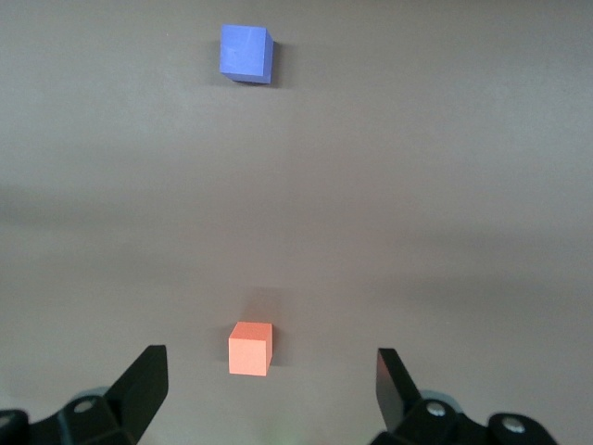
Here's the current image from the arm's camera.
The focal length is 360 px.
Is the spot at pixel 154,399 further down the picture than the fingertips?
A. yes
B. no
A

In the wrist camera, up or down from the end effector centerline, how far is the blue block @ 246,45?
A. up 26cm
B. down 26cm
A

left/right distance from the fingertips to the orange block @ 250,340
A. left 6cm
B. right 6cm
A

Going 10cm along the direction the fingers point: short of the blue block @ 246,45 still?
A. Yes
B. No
A

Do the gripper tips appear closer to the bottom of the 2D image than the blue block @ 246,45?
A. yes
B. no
A

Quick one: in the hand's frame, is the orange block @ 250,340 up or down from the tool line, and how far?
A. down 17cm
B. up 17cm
A

